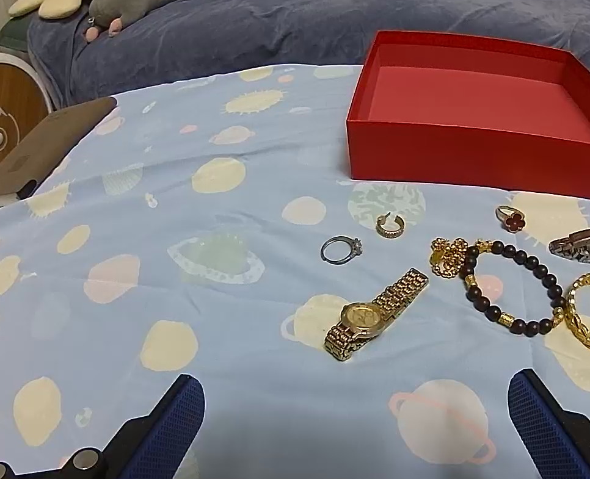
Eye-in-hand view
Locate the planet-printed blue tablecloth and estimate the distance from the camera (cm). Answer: (113, 327), 21.2 centimetres
